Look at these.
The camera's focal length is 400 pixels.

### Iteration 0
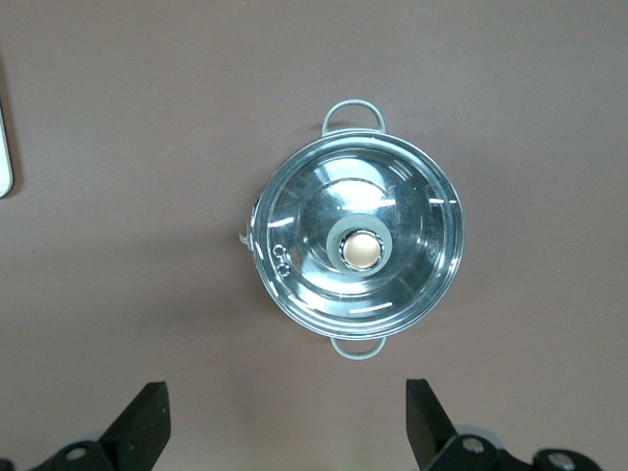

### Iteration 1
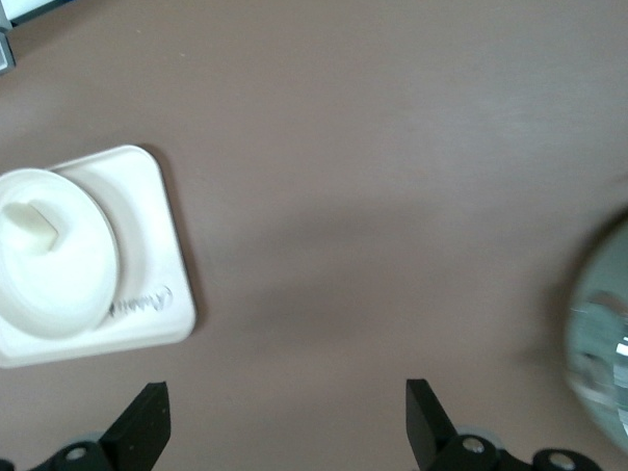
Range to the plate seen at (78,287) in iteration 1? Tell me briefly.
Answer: 47.0 cm or so.

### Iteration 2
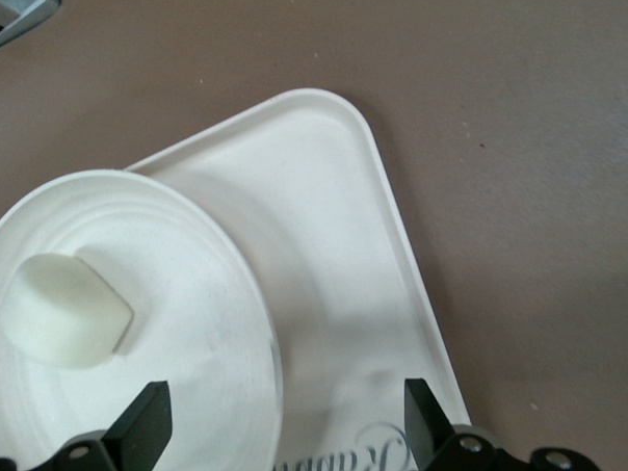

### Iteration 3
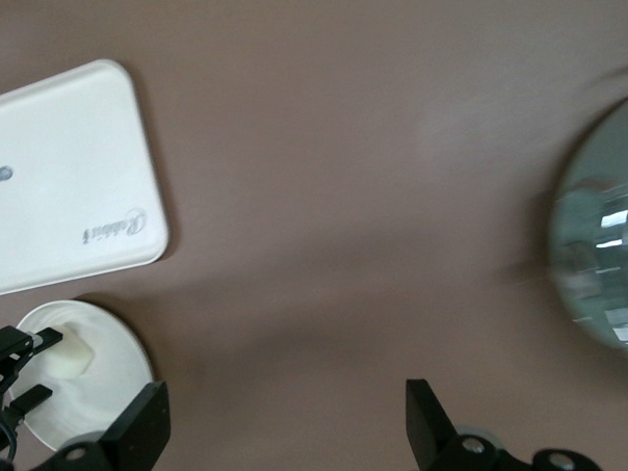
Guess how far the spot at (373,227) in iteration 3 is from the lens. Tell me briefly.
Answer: 38.2 cm from the camera.
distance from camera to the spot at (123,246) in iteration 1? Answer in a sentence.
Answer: Its depth is about 45.1 cm.
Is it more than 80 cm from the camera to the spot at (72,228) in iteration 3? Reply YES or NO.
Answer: NO
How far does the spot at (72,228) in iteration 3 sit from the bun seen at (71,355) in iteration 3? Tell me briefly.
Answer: Roughly 14.5 cm in a straight line.
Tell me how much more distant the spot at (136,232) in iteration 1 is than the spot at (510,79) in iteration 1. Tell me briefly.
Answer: 9.5 cm more distance.
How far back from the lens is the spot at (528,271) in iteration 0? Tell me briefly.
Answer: Depth: 58.9 cm.
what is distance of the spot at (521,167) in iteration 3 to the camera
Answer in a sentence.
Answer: That's 34.8 cm.
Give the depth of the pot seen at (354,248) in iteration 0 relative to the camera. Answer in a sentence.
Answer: The depth is 40.7 cm.
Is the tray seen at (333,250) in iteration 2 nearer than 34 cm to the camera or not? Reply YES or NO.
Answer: YES
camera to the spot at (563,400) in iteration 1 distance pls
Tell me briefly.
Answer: 37.7 cm from the camera.
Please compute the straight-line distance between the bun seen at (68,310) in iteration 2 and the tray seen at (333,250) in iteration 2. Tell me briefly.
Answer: Close to 13.1 cm.
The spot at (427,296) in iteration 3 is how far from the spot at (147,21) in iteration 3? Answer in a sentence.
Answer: I'd say 39.0 cm.
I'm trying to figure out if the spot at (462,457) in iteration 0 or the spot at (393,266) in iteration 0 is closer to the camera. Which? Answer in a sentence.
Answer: The spot at (462,457) in iteration 0 is closest.
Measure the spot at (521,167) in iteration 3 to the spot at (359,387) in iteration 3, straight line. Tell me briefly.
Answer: Roughly 25.8 cm.
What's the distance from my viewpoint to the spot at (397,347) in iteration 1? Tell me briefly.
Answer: 40.4 cm from the camera.
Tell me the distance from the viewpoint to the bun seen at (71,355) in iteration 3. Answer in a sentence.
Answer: I'd say 45.7 cm.
